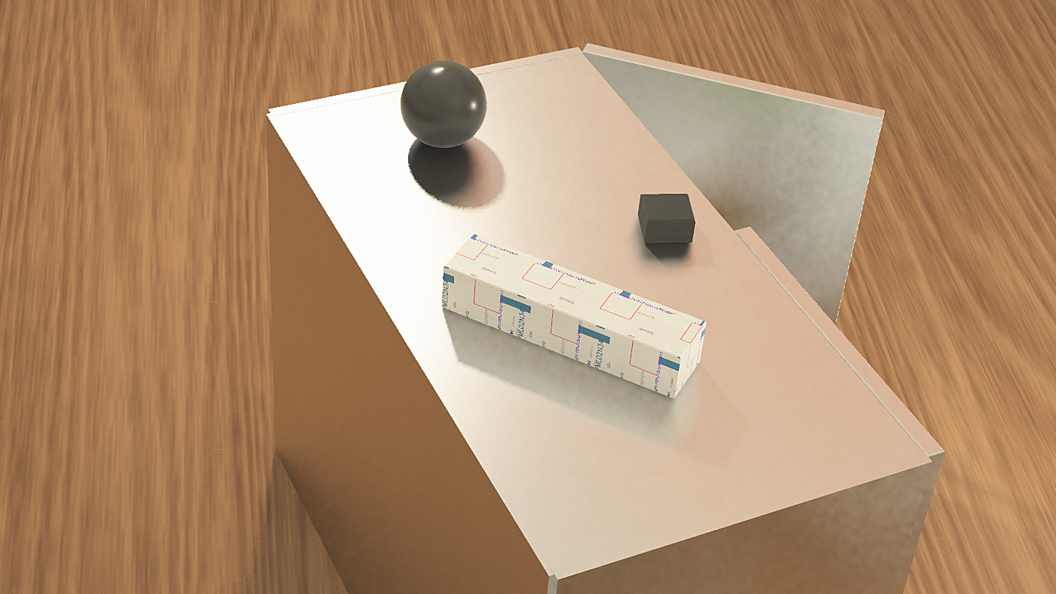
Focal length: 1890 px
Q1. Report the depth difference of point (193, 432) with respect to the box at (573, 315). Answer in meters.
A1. Point (193, 432) is farther by 0.47 metres.

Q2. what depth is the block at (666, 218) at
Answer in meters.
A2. 1.38 metres, roughly.

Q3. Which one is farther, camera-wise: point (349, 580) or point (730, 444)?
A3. My answer is point (349, 580).

